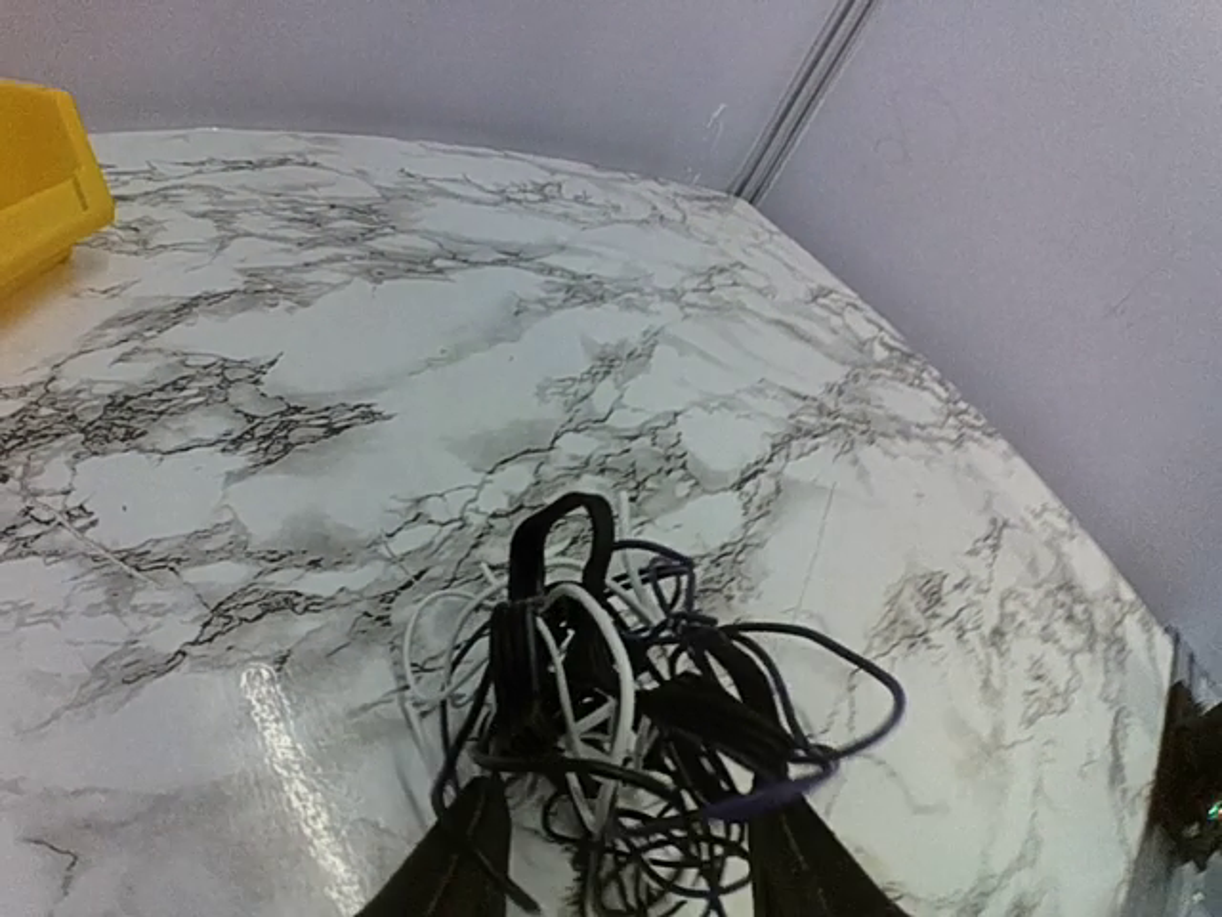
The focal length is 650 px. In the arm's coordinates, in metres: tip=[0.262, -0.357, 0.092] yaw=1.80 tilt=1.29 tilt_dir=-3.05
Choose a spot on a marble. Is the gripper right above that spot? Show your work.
Marble: at (294, 396)
Spot straight below the gripper: (495, 885)
Offset right in the image ≈ -0.105 m
Offset up in the image ≈ 0.158 m
Image right, in the arm's axes = (cos(yaw), sin(yaw)) = (cos(1.80), sin(1.80)) = (-0.227, 0.974)
Image up, in the arm's axes = (-sin(yaw), cos(yaw)) = (-0.974, -0.227)
Move = offset right × image right + offset up × image up = -0.105 × (-0.227, 0.974) + 0.158 × (-0.974, -0.227) = (-0.130, -0.138) m
Goal = tip + move = (0.262, -0.357) + (-0.130, -0.138) = (0.132, -0.495) m
Length of the move = √((-0.130)² + (-0.138)²) = 0.190 m
Lined up (within 0.02 m)? 0.190 ≥ 0.02, so no
